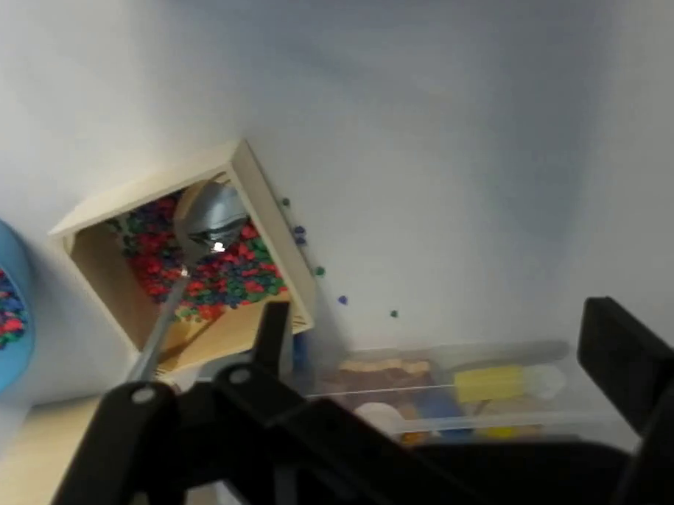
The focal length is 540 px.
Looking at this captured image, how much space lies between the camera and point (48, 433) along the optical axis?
46.6cm

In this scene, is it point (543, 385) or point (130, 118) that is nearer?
point (130, 118)

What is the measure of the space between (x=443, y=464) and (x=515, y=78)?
335mm

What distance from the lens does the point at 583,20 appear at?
1.148 feet

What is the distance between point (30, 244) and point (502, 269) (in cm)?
38.1

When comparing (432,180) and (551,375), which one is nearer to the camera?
(432,180)

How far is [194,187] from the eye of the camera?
36.9 centimetres

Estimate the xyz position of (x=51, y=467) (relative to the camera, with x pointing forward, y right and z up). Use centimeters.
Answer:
(42.2, -22.2, -16.8)

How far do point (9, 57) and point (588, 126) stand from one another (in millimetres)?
397

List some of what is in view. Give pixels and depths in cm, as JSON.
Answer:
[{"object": "metal spoon", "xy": [215, 213], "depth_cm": 37.8}]

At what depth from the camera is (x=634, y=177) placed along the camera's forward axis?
40.7 centimetres

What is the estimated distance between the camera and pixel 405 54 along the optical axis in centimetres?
35.8

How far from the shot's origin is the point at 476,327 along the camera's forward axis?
1.572 ft

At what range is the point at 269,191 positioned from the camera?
0.405 m

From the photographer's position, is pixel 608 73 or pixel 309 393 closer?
pixel 608 73

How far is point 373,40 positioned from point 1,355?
37.7 centimetres

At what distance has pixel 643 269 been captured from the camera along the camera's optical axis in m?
0.450

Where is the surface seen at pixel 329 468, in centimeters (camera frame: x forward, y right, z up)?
(8.3, -0.1, -3.3)
